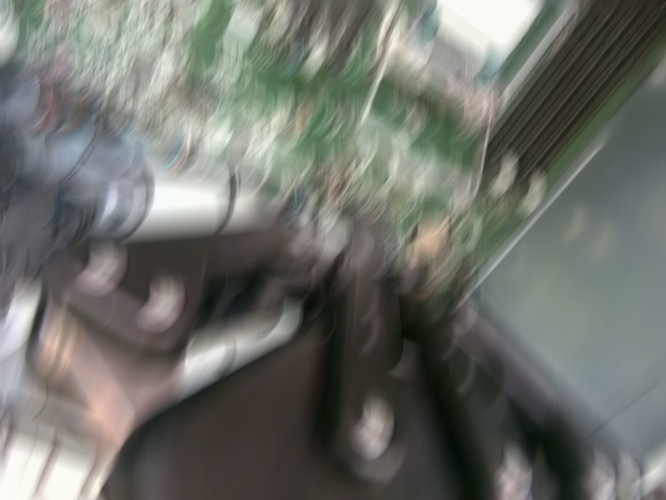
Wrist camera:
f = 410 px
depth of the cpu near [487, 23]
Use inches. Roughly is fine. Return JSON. {"result_in": 8}
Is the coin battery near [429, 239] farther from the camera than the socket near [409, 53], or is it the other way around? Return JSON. {"result": "coin battery"}
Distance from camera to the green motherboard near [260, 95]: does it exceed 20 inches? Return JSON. {"result": false}
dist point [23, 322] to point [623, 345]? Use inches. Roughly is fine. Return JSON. {"result_in": 14}
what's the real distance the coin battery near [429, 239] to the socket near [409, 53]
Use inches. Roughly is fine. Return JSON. {"result_in": 4}
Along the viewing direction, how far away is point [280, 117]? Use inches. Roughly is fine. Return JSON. {"result_in": 9}
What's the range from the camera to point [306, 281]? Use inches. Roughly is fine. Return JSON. {"result_in": 5}
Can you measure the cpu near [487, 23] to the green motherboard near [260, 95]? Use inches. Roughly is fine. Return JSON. {"result_in": 5}
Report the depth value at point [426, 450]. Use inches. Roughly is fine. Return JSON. {"result_in": 3}
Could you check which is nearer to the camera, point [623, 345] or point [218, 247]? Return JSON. {"result": "point [218, 247]"}
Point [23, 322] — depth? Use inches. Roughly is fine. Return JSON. {"result_in": 7}
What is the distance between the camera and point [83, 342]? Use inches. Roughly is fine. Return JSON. {"result_in": 3}
